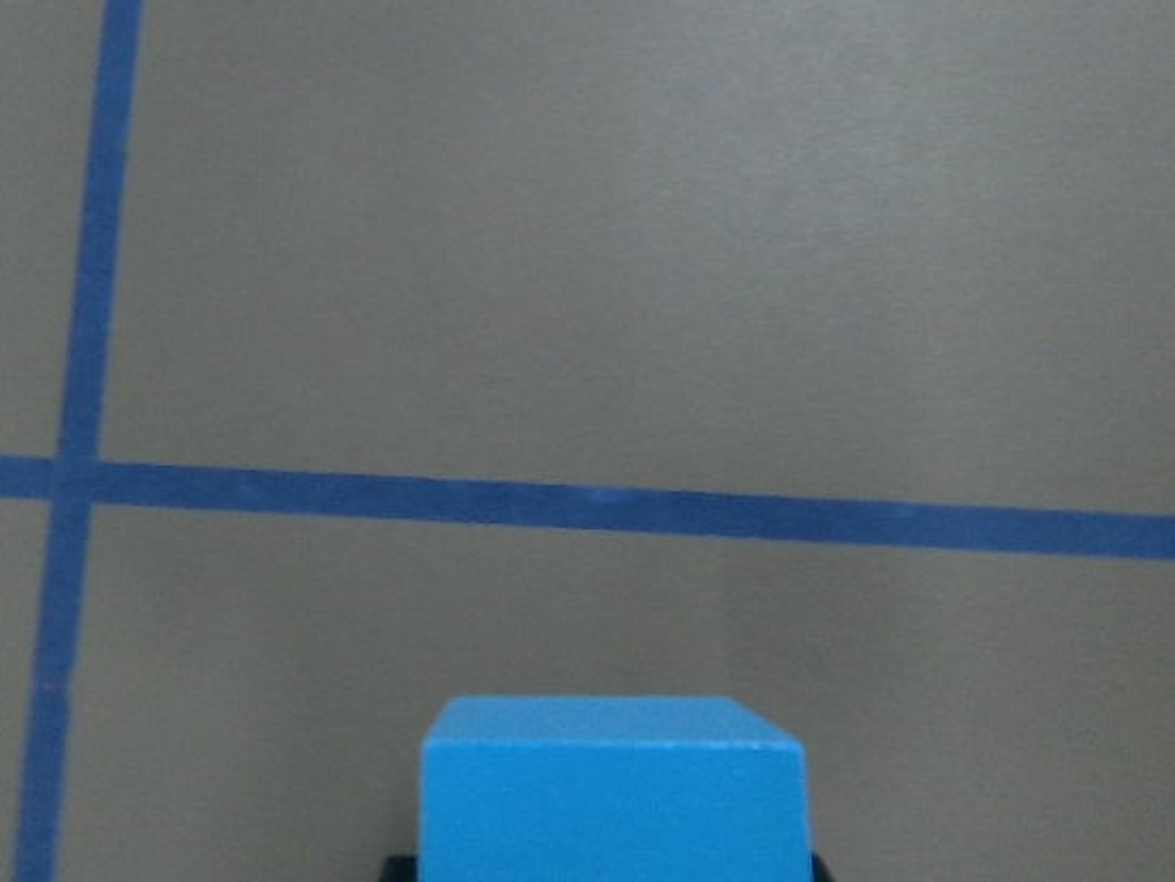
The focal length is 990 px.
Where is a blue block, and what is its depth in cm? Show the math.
Location: (541, 786)
Edge pixels: (421, 789), (804, 789)
Span in pixels = 804 − 421 = 383 px
Actual span ≈ 5.1 cm
Distance from the camera = focal length × actual span ÷ span in pixels = 990 × 5.1 ÷ 383 = 13.2 cm
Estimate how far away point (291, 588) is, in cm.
22.2
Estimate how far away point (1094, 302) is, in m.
0.225
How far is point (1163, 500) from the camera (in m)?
0.216
